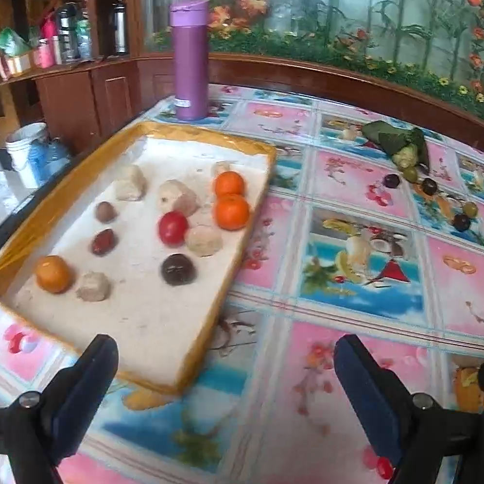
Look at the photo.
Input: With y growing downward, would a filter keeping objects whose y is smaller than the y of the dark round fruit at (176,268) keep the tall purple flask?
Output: yes
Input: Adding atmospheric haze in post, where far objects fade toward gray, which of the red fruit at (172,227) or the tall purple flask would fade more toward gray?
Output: the tall purple flask
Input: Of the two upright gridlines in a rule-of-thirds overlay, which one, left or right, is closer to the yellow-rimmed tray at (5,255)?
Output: left
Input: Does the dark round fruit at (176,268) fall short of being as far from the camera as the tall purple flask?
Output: yes
